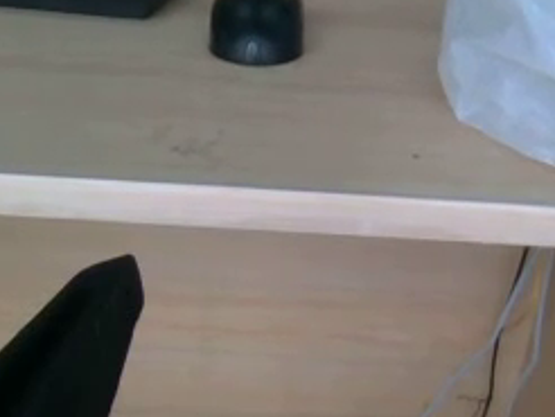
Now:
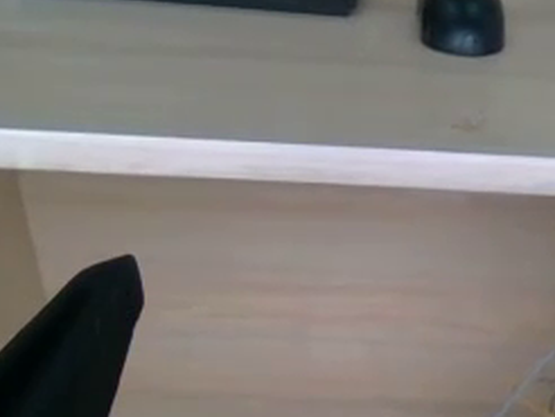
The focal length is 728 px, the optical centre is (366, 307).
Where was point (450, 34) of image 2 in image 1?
[237, 41]
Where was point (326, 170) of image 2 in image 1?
[12, 197]
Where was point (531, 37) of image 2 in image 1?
[341, 44]
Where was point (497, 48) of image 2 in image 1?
[293, 56]
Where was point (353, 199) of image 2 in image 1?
hidden
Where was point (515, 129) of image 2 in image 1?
[244, 152]
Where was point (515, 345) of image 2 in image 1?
[430, 361]
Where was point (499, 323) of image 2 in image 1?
[412, 337]
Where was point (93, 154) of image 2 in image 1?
out of view
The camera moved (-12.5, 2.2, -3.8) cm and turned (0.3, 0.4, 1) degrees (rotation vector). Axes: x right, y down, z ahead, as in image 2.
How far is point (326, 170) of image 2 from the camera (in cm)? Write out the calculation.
Same point in image 1: (12, 197)
Lens distortion: small
With the camera's turn undone = (12, 197) rotated by (-0.3, -0.4, -1) degrees = (4, 207)
Shift in x = 4 - 326 = -322 px
Pixels from centre = 4 - 366 = -362 px
Depth = (focal length * move right - pixels from centre * move ahead) / shift = (728 * (-12.5) - (-362) * (-3.8)) / (-322) = (-9100 - 1375.6) / (-322) = -10475.6 / (-322) = 32.5 cm
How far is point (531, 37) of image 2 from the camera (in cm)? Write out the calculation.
Same point in image 1: (341, 44)
Lens distortion: small
With the camera's turn undone = (341, 44) rotated by (-0.3, -0.4, -1) degrees = (331, 49)
Shift in x = 331 - 531 = -200 px
Pixels from centre = 331 - 366 = -35 px
Depth = (focal length * move right - pixels from centre * move ahead) / shift = (728 * (-12.5) - (-35) * (-3.8)) / (-200) = (-9100 - 133) / (-200) = -9233 / (-200) = 46.2 cm
